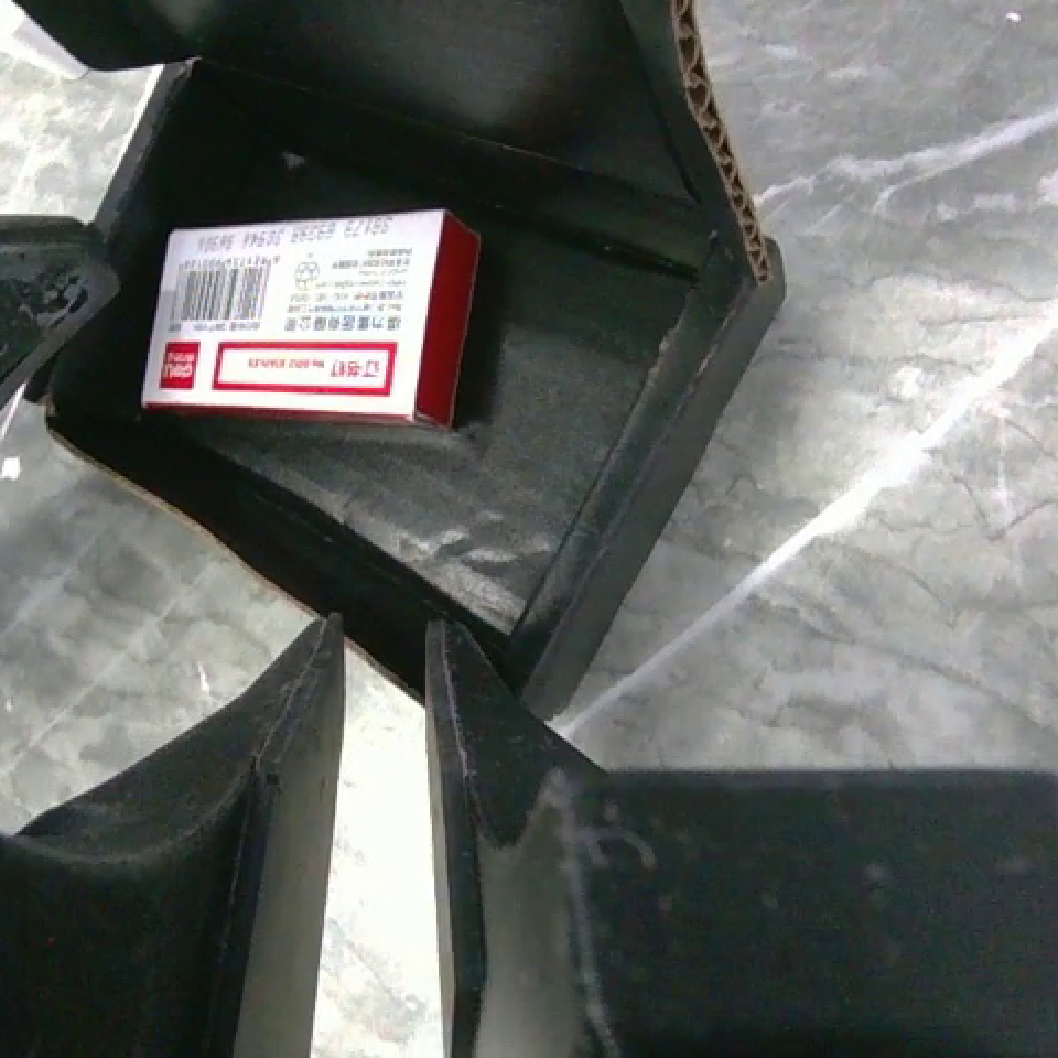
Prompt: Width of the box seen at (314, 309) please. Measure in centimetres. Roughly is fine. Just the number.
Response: 4

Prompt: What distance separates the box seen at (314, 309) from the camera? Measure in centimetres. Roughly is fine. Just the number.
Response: 18

